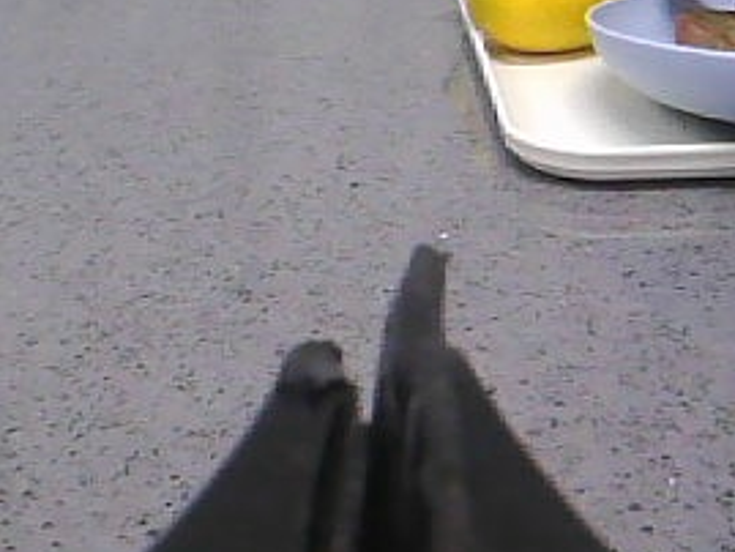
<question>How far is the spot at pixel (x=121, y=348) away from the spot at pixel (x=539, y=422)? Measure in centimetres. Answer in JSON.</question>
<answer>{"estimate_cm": 11.3}</answer>
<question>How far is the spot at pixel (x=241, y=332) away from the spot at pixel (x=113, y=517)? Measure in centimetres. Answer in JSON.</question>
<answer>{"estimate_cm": 8.3}</answer>
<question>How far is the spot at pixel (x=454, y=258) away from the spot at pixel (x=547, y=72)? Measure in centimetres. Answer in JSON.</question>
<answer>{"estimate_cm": 19.5}</answer>
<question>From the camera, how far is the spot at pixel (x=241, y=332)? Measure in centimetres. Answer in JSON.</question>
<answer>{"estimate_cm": 36.3}</answer>
